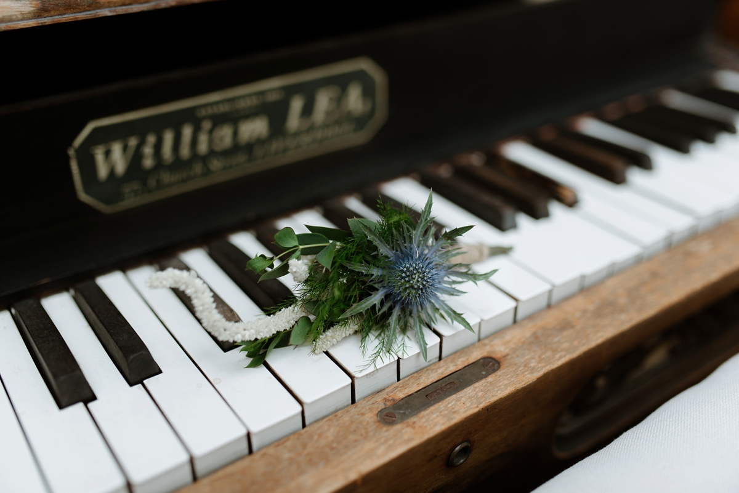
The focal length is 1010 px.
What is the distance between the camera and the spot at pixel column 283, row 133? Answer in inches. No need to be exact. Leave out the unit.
21
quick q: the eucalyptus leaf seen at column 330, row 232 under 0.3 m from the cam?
no
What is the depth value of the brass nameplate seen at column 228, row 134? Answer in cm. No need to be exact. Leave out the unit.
51
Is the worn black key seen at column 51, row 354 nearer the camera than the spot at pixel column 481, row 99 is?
yes
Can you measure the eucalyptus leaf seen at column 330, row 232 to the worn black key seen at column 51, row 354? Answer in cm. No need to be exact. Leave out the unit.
13
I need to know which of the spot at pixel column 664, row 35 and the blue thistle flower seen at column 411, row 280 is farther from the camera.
spot at pixel column 664, row 35
